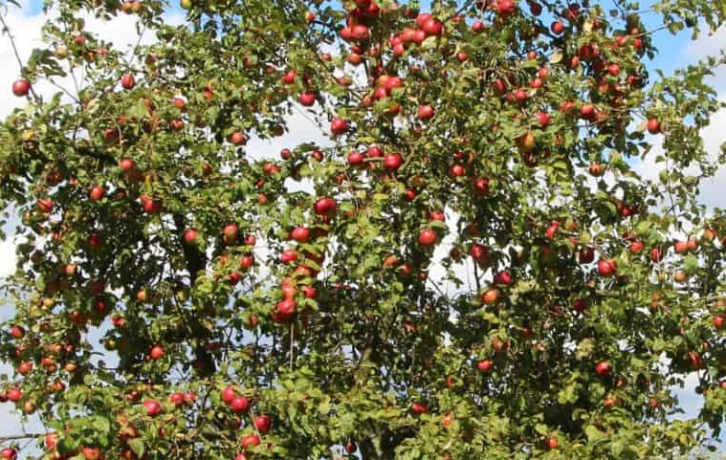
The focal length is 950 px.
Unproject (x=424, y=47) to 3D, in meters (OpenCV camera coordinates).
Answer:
(0.47, -1.40, 7.31)

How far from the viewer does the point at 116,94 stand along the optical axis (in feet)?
25.7

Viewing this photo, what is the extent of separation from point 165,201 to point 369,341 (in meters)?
2.24

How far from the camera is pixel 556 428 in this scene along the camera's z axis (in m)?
7.44

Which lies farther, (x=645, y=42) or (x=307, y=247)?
(x=645, y=42)

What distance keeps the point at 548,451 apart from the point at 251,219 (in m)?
2.90

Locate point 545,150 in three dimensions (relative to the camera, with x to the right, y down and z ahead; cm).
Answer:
(144, -63, 752)

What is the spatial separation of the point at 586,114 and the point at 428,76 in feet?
4.56

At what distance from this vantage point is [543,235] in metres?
7.35

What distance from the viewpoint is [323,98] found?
8490 millimetres

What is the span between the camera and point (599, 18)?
28.1 feet

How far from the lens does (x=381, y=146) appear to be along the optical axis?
7.54 metres

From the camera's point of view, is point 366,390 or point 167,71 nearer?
point 366,390

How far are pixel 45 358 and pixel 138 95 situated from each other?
8.52 ft

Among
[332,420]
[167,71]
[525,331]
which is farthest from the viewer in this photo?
[167,71]

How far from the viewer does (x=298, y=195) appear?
7313mm

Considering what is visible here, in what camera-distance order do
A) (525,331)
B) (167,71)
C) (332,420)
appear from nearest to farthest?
(332,420)
(525,331)
(167,71)

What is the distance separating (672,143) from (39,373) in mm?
5812

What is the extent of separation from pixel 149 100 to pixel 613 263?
3933 millimetres

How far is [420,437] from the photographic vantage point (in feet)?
21.7

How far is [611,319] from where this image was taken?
726 centimetres

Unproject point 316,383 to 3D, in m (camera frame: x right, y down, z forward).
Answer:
(-0.37, 1.20, 7.42)

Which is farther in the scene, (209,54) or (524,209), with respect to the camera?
(209,54)
